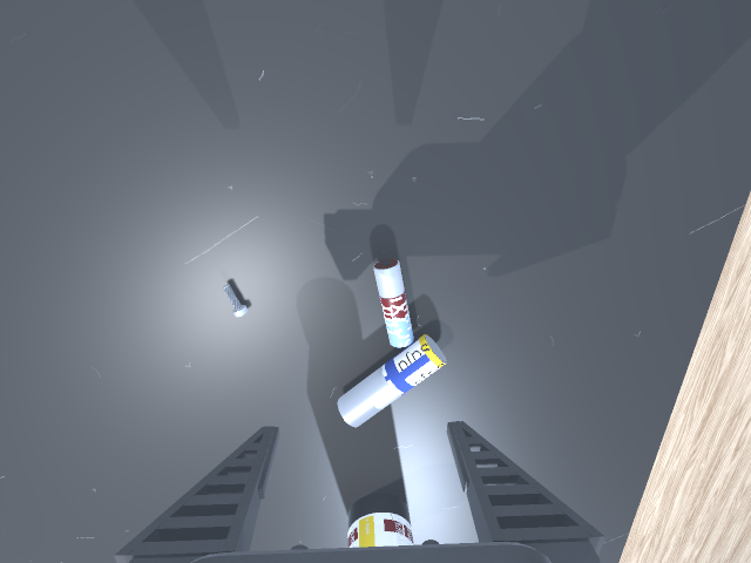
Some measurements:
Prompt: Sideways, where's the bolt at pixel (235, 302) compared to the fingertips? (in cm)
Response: That's 7.0 cm to the left.

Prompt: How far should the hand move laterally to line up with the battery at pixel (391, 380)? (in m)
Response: My estimate is 0.016 m to the right.

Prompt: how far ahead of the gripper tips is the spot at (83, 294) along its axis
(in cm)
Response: 7.6 cm more.

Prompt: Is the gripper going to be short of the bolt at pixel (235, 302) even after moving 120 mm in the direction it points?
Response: no

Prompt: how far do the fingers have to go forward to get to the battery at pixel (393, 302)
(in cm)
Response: 6.4 cm more.

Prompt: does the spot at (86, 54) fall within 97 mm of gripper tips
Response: no

